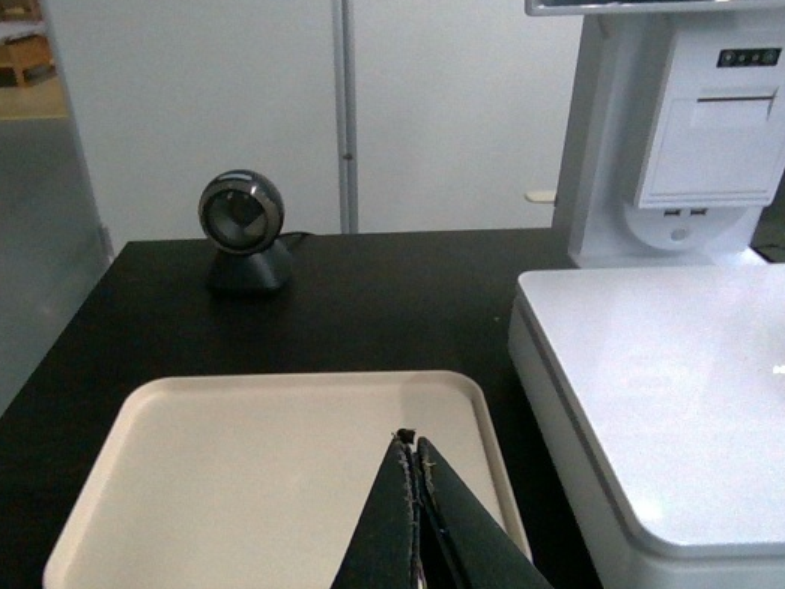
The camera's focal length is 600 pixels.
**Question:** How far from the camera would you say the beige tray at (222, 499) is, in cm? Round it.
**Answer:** Measured from the camera, the beige tray at (222, 499) is 43 centimeters away.

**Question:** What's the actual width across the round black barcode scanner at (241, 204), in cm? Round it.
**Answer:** The estimated width of the round black barcode scanner at (241, 204) is 8 centimeters.

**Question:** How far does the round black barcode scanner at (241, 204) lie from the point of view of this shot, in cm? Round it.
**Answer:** The round black barcode scanner at (241, 204) sits 63 centimeters from the camera.

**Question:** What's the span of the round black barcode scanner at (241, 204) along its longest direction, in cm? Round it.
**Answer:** In the real world, the longest dimension of the round black barcode scanner at (241, 204) is about 13 centimeters.

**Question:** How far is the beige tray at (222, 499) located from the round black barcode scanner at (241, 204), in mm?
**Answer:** The Euclidean distance from the beige tray at (222, 499) to the round black barcode scanner at (241, 204) measures 323 millimeters.

